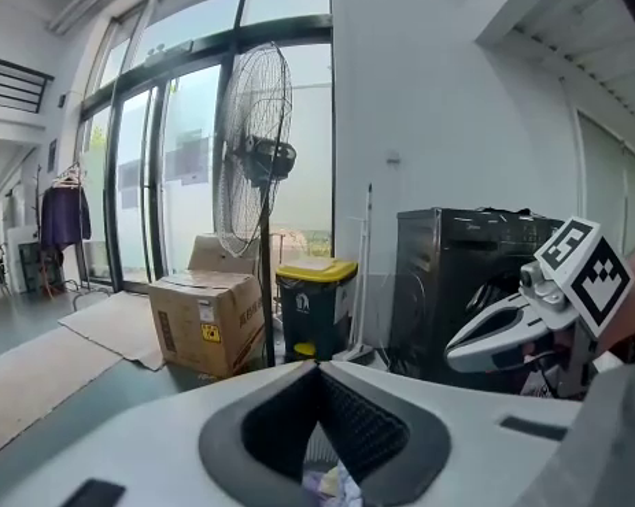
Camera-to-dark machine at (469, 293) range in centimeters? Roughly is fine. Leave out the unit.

57

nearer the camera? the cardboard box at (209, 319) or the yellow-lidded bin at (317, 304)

cardboard box

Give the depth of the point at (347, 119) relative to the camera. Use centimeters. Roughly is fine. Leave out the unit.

118

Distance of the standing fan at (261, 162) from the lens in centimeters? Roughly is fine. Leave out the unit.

69

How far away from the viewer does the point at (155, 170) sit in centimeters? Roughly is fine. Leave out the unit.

160

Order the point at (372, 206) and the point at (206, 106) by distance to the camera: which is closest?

point at (372, 206)

